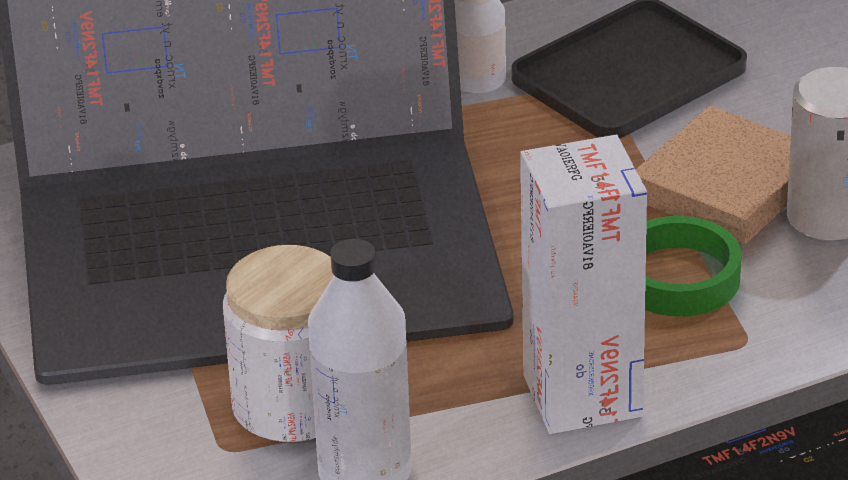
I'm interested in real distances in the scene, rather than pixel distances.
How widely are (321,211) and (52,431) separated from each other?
30.4 centimetres

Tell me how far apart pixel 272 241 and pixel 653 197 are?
0.980 feet

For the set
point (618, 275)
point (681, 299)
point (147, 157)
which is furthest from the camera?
point (147, 157)

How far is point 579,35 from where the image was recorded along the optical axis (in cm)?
252.7

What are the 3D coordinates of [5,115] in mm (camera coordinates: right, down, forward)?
(-374, -111, 2684)

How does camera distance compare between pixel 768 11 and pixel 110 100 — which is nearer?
pixel 110 100

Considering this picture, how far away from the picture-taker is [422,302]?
223.8cm

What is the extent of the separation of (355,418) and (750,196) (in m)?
0.430

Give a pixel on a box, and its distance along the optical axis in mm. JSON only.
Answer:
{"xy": [721, 173], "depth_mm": 2334}

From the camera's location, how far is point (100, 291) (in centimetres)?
226.1

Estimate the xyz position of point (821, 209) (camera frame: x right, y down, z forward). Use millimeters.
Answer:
(302, -23, 2282)

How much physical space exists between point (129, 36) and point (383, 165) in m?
0.225

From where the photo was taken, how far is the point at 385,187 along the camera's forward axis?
92.67 inches

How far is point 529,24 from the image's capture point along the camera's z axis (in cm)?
255.8

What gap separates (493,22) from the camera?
2442 millimetres

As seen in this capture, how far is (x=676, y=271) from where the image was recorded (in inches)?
89.69

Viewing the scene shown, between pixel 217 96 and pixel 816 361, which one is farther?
pixel 217 96

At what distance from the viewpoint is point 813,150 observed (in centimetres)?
225.4
